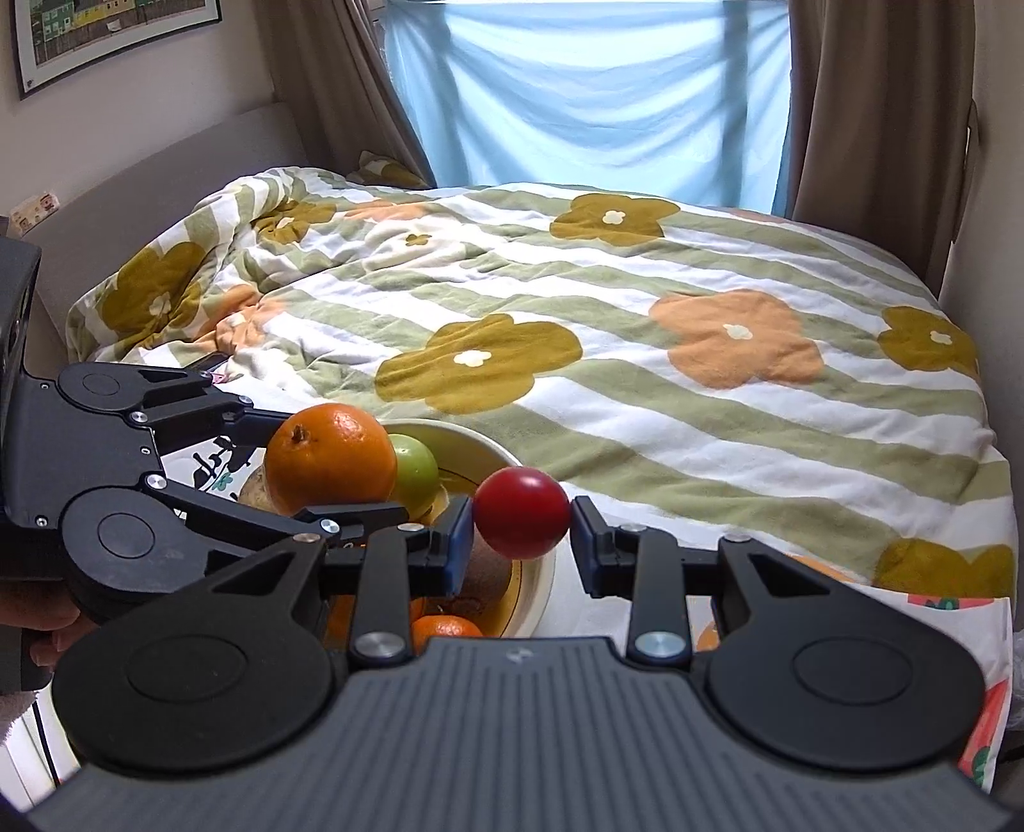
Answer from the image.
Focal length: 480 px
So if the green apple at column 416, row 471 were to go to where the bowl at column 532, row 576 is, what's that move in the camera's left/right, up/down and forward/back? [centimeters] A rough figure will do. Count right and up and forward as positive. Format: JSON

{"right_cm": 6, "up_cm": -5, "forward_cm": -3}

Quick one: the small red round fruit at column 522, row 512 wider than 2 centimeters? Format: JSON

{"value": true}

I'm trying to figure out the layout here. Is the blue cloth at column 596, row 90 on the left or the right of the green apple in the photo? Format: JSON

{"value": "right"}

To be at the blue cloth at column 596, row 90, must the bowl at column 532, row 576 go farther from the camera or closer to it? Format: JSON

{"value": "farther"}

Compared to the green apple, is the blue cloth at column 596, row 90 down or up on screen? Format: JSON

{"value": "up"}

Hey, the place where the blue cloth at column 596, row 90 is: how would the small red round fruit at column 522, row 512 have to move to get there, in the camera's left/right, up/down and forward/back? [centimeters] A rough figure will do. Positive means right and up and forward. Format: JSON

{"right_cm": 23, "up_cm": 95, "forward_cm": 107}

